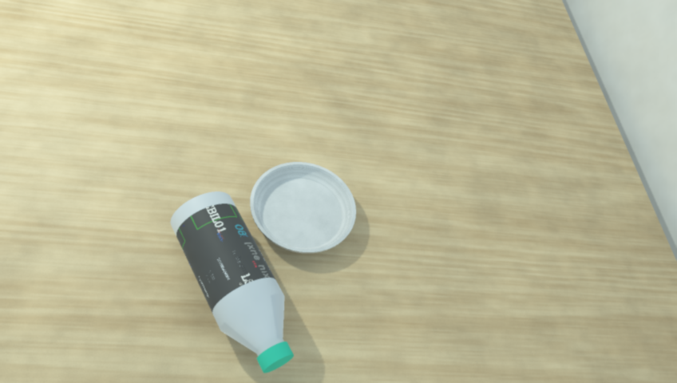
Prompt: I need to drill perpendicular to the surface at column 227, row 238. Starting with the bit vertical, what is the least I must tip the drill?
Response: 4 degrees.

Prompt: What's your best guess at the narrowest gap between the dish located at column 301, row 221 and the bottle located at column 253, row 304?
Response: 0.018 metres.

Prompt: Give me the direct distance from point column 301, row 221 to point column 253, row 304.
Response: 0.145 metres.

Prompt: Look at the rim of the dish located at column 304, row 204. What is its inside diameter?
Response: 0.110 metres.

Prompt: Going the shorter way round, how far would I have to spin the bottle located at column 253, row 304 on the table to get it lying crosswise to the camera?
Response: 59 degrees.

